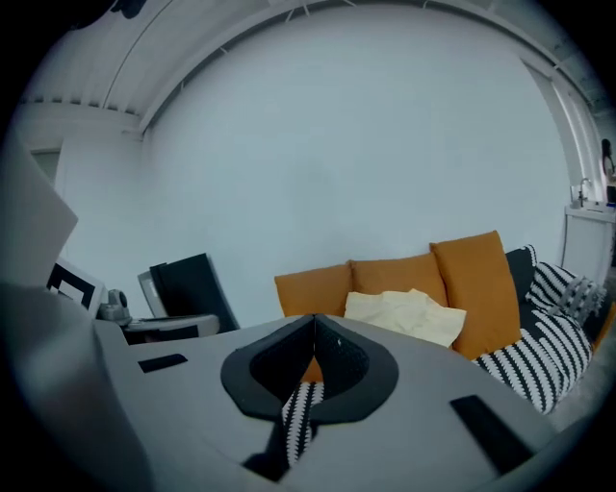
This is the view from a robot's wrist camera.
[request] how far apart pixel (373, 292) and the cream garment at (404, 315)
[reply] About 14.2 cm.
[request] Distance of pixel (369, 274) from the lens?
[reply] Depth: 55.9 cm.
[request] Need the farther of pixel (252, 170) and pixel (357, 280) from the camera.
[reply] It would be pixel (252, 170).
